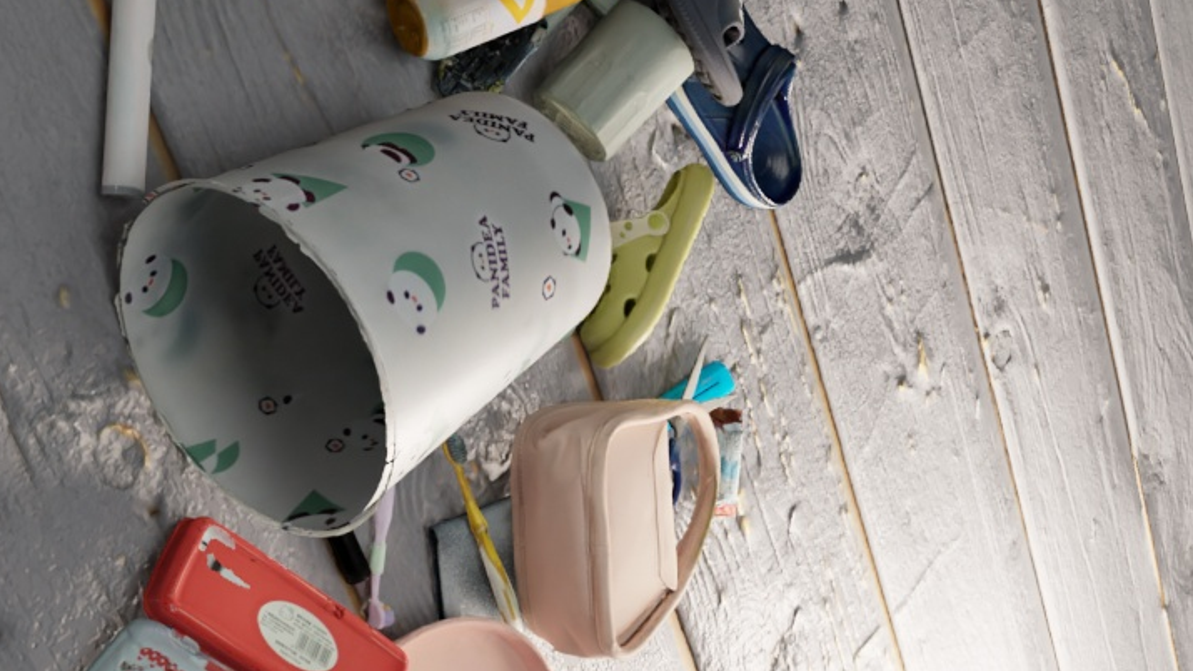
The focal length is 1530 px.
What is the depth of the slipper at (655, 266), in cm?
125.1
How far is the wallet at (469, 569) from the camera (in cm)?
118.0
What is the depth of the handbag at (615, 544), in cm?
123.1
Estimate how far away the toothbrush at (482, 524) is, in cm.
115.1
